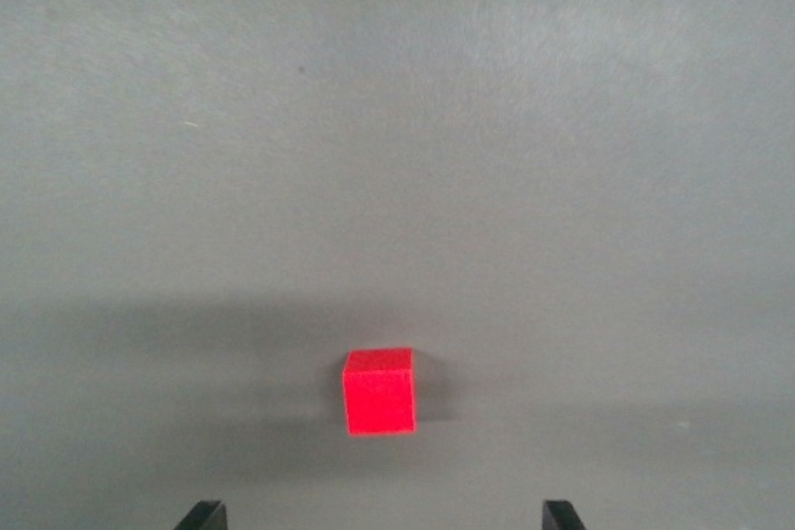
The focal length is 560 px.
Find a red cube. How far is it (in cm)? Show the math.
Location: (379, 385)
Endpoints: (377, 350), (381, 432)
Span in the image = sqrt((381 - 377)^2 + (432 - 350)^2) = 82 px
Actual span ≈ 4.4 cm
Depth = focal length * actual span / span in the image = 560 * 4.4 / 82 = 30.0 cm
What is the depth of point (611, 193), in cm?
28.9
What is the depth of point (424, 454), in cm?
32.8
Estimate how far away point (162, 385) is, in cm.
31.6
